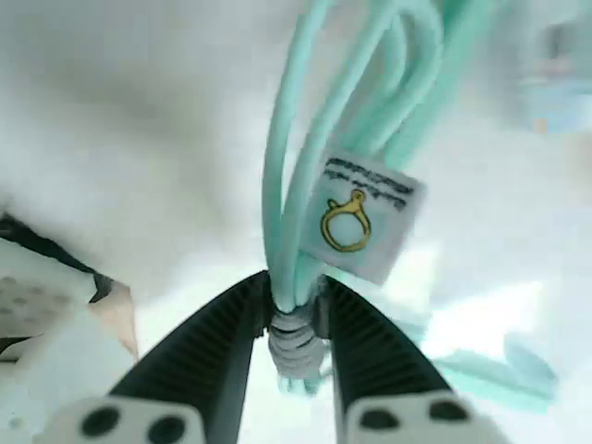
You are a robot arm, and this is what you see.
Question: Quick one: depth of the white tag at (363, 215) (centimeters)? Just the number.
Answer: 11.8

Question: Quick one: depth of the spot at pixel (372, 314) (centimeters)? Just the number.
Answer: 11.6

Question: Quick one: depth of the spot at pixel (131, 210) (centimeters)? Just the number.
Answer: 17.5

Question: Quick one: depth of the spot at pixel (114, 174) (centimeters)? Just the number.
Answer: 16.8

Question: Quick one: depth of the spot at pixel (403, 412) (centimeters)? Just the number.
Answer: 7.7

Question: Quick one: depth of the spot at pixel (413, 277) (centimeters)? Just the number.
Answer: 19.8

Question: How far is it from the spot at pixel (372, 314) over to the white tag at (363, 215) (centimeters)? Just the number.
Answer: 2.8

Question: Kindly provide the distance between the spot at pixel (290, 320) and the spot at pixel (413, 277). I need it in centimeters. Just the number.
Answer: 9.0

